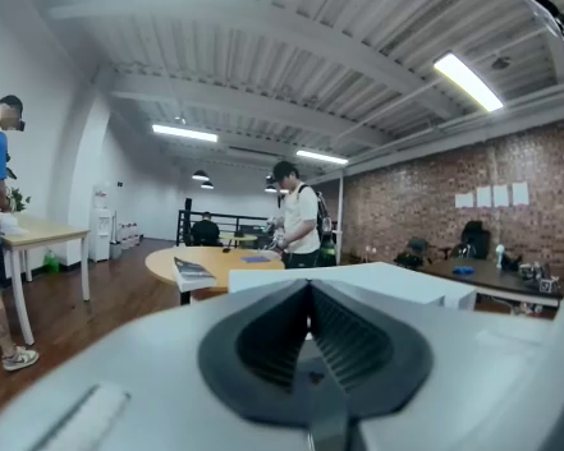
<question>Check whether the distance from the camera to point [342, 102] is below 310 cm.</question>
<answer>Yep</answer>
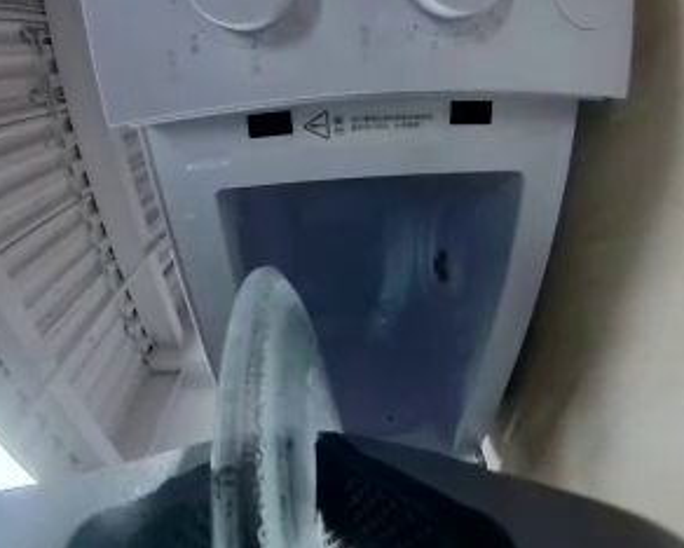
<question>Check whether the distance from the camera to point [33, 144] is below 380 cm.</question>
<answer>Yep</answer>
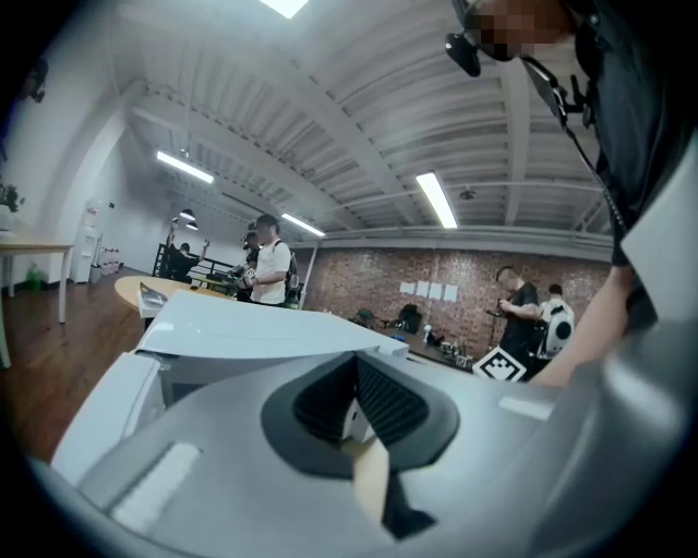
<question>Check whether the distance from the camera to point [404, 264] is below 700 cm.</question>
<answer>Yep</answer>
